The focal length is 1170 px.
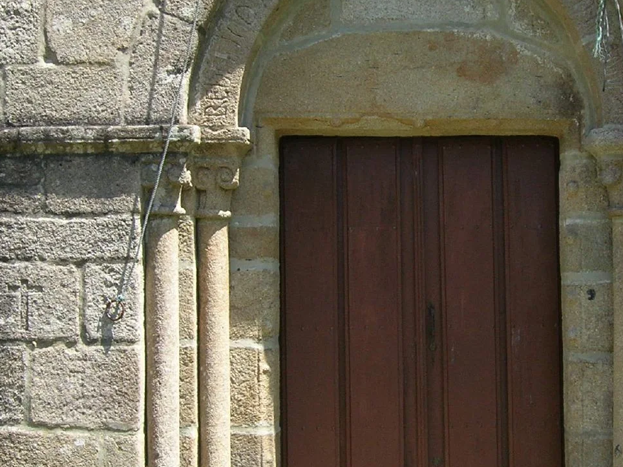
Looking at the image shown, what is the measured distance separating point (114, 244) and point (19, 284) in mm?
375

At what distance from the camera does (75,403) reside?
14.0 ft

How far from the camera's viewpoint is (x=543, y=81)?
443cm

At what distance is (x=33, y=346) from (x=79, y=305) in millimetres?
224

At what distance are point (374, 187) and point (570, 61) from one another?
2.97 ft

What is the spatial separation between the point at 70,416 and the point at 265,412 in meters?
0.71

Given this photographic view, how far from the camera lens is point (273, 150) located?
4525 mm

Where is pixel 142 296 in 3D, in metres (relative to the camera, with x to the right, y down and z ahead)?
(-0.60, 0.22, 4.25)

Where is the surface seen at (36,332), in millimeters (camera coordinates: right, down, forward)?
(-970, 353, 4290)

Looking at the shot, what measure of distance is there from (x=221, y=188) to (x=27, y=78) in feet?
2.61

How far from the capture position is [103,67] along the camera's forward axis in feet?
14.0

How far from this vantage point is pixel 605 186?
14.1ft

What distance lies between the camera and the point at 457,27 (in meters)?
4.47

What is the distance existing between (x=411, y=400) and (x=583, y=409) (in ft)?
2.18

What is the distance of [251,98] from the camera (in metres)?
4.48

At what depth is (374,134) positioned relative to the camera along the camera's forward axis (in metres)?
4.54

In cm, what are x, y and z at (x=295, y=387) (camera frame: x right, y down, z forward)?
(-6, 60, 458)

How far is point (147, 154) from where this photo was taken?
4.24 m
